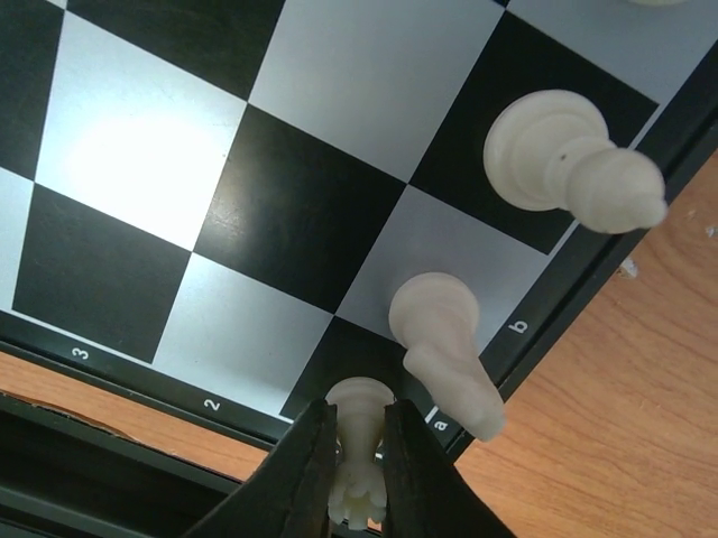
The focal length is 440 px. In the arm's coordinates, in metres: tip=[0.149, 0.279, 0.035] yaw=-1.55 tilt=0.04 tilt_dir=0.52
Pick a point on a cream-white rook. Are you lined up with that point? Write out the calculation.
Cream-white rook: at (359, 454)
Where the gripper would land: (364, 423)
Offset right in the image ≈ -0.001 m
Offset up in the image ≈ 0.000 m
Image right, in the arm's axes = (cos(yaw), sin(yaw)) = (cos(-1.55), sin(-1.55)) = (0.021, -1.000)
Image up, in the arm's axes = (-sin(yaw), cos(yaw)) = (1.000, 0.021)
Move = offset right × image right + offset up × image up = -0.001 × (0.021, -1.000) + 0.000 × (1.000, 0.021) = (0.000, 0.001) m
Goal = tip + move = (0.149, 0.279) + (0.000, 0.001) = (0.149, 0.280) m
Distance to move = √(0.000² + 0.001²) = 0.001 m
Lined up (within 0.02 m)? 0.001 < 0.02, so yes
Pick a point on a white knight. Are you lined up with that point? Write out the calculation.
White knight: at (440, 342)
Where the gripper would land: (364, 423)
Offset right in the image ≈ 0.013 m
Offset up in the image ≈ 0.029 m
Image right, in the arm's axes = (cos(yaw), sin(yaw)) = (cos(-1.55), sin(-1.55)) = (0.021, -1.000)
Image up, in the arm's axes = (-sin(yaw), cos(yaw)) = (1.000, 0.021)
Move = offset right × image right + offset up × image up = 0.013 × (0.021, -1.000) + 0.029 × (1.000, 0.021) = (0.029, -0.012) m
Goal = tip + move = (0.149, 0.279) + (0.029, -0.012) = (0.178, 0.267) m
Distance to move = √(0.029² + (-0.012)²) = 0.031 m
Lined up (within 0.02 m)? 0.031 ≥ 0.02, so no
